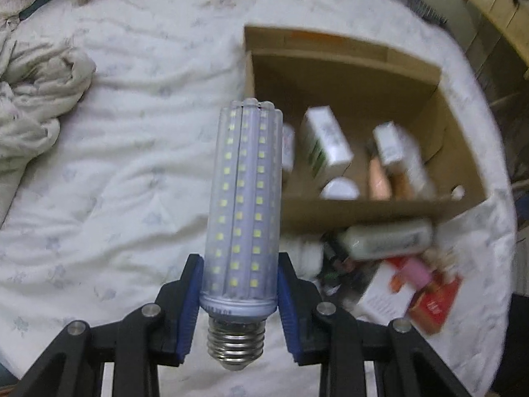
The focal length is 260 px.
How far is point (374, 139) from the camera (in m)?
0.314
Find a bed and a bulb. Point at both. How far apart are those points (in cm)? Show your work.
Bed: pixel (137, 134), depth ≈ 32.5 cm
Bulb: pixel (245, 208), depth ≈ 11.1 cm
Difference in the image plane ≈ 16.6 cm
Depth difference = 32.5 - 11.1 = 21.4 cm
Total distance = √(difference in the image plane² + depth difference²) = √(16.6² + 21.4²) = 27.1 cm
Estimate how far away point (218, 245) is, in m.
0.110
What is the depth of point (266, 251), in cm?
10.7
